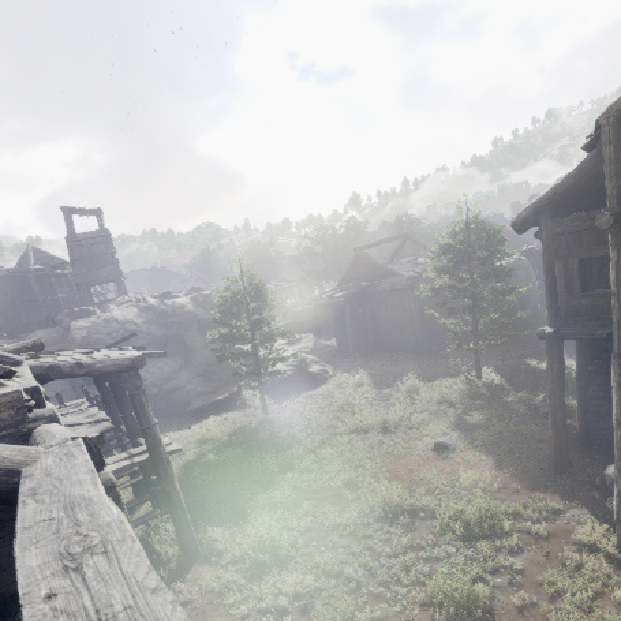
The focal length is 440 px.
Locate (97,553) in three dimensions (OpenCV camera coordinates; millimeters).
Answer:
(-768, 878, 1465)

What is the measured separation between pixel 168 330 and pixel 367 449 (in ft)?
53.1

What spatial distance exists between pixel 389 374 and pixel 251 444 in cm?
1115

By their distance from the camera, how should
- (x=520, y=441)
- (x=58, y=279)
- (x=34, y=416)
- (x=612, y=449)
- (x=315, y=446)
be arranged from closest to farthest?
(x=34, y=416) < (x=612, y=449) < (x=520, y=441) < (x=315, y=446) < (x=58, y=279)

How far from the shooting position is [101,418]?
613 inches

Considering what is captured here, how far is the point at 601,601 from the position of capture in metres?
8.10

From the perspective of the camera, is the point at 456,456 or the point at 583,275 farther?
the point at 456,456

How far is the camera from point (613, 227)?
28.7 ft

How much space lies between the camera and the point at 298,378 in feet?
85.3

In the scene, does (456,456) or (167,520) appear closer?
(167,520)

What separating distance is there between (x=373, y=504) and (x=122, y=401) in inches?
308

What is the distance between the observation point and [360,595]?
888 centimetres

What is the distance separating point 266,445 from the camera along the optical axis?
1810cm

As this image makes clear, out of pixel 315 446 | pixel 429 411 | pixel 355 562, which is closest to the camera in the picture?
pixel 355 562

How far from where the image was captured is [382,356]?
3082 centimetres

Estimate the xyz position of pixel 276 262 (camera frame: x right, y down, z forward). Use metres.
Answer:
(-5.39, -6.93, 67.54)

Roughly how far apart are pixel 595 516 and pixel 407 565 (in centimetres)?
500

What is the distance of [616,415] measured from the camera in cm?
924

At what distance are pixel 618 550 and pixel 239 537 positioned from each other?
9029 millimetres

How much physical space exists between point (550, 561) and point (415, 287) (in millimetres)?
22360

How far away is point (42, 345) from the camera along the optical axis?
13214mm

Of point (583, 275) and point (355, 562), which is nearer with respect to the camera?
point (355, 562)

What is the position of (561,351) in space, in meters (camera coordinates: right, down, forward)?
(6.95, 1.21, 12.44)
